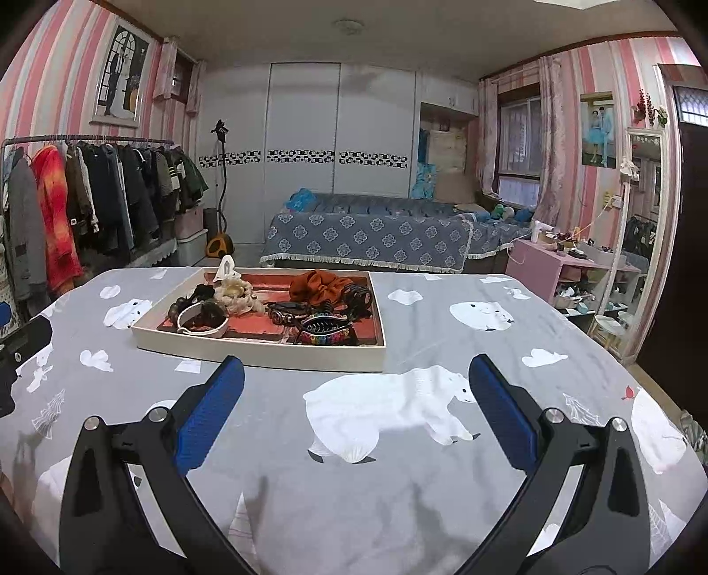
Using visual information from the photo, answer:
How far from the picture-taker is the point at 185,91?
241.9 centimetres

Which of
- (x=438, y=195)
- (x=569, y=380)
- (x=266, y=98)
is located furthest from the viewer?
(x=438, y=195)

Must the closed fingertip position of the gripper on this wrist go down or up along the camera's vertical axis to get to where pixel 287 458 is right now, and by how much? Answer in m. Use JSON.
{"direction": "down", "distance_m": 0.106}

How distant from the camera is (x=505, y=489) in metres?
0.141

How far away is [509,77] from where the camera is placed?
88.28 inches

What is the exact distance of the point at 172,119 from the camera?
7.646ft

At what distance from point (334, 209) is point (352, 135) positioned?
1199 mm

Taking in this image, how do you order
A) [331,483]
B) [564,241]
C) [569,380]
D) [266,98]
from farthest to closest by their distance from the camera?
[266,98] > [564,241] > [569,380] > [331,483]

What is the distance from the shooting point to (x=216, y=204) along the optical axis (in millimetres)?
3294

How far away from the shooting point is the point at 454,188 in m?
3.546

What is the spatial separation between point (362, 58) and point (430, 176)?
1950 mm

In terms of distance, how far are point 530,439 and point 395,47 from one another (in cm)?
385.4

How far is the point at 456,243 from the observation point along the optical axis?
1725mm

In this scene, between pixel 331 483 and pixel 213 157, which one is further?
pixel 213 157

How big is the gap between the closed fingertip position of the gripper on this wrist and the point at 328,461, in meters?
0.123

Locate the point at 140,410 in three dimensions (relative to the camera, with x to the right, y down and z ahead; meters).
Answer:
(-0.218, 0.133, 0.193)

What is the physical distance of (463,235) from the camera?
1711 mm

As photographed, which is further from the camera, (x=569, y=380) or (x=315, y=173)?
(x=315, y=173)

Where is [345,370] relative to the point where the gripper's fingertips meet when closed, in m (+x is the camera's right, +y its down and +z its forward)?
(-0.010, 0.063, 0.164)

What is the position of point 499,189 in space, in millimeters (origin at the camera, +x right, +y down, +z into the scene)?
(1999, -1265, 3213)

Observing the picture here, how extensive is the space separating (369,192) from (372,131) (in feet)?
2.776

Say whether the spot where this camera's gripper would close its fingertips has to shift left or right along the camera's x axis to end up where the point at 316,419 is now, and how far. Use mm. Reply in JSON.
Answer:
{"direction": "left", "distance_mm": 35}

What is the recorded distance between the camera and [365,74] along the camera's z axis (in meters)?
2.882

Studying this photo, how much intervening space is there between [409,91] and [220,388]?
13.159 feet

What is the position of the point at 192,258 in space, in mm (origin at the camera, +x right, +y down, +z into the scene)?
(-1810, -264, 2700)

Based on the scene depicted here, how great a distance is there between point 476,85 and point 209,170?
13.185 feet

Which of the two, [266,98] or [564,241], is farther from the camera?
[266,98]
